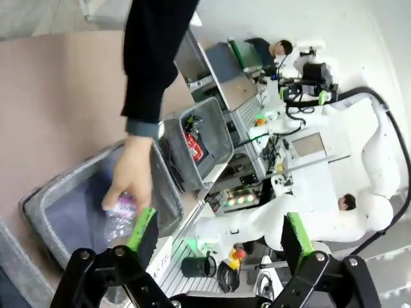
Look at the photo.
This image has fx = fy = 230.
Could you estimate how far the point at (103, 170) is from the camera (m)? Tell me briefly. Around 0.463 metres.
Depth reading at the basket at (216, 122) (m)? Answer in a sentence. It's 0.835 metres away.
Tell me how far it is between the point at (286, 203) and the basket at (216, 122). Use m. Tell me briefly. Somewhere around 0.381 metres.
